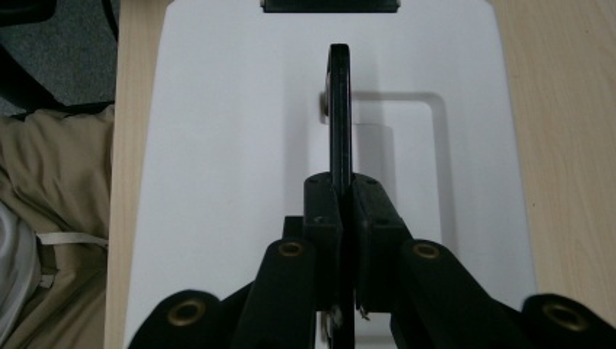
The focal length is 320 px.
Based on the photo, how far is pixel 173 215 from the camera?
164 mm

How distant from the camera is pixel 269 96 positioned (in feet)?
0.59

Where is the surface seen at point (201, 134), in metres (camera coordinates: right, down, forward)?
(-0.058, -0.022, 0.172)

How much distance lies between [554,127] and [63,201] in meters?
0.53

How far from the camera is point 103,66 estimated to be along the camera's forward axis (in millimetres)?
1035

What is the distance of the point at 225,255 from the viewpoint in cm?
16.2

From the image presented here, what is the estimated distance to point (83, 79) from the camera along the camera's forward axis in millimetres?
1028

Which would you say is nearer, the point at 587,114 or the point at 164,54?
the point at 164,54

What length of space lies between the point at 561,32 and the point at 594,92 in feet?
0.23

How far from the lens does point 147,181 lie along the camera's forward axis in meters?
0.16

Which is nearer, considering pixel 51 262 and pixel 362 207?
pixel 362 207

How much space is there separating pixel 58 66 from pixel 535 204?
133.1 cm

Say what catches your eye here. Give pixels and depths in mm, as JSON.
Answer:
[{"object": "white lid", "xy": [220, 146], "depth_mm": 172}, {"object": "thin black handle", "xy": [337, 109], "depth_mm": 112}]

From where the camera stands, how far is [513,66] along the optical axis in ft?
1.02

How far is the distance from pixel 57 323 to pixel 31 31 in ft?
3.79

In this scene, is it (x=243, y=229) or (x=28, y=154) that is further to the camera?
(x=28, y=154)

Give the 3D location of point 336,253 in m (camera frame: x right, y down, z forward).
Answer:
(0.007, 0.019, 0.077)

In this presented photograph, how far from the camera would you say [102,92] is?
102.0cm
